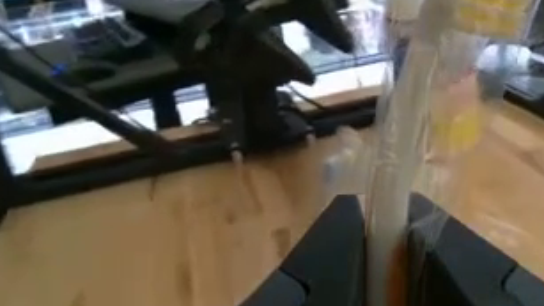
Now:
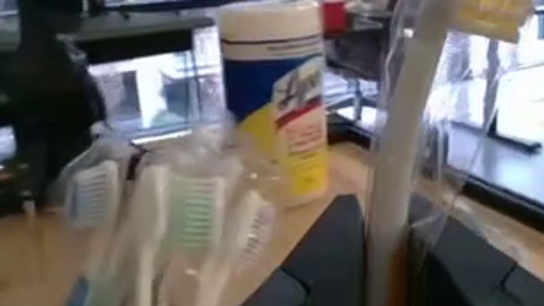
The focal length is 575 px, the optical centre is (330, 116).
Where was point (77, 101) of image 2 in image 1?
[268, 71]
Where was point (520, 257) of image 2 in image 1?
out of view
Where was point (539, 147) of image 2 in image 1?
out of view
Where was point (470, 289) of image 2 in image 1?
on the gripper
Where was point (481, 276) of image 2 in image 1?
on the gripper
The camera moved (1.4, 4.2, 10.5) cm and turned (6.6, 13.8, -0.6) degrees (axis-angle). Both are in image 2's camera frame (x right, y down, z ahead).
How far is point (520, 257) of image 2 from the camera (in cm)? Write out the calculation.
Match in image 1: out of view, so can't triangulate
Depth ≈ 48.2 cm
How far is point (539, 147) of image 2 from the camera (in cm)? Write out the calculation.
Match in image 1: out of view, so can't triangulate
Depth ≈ 322.1 cm
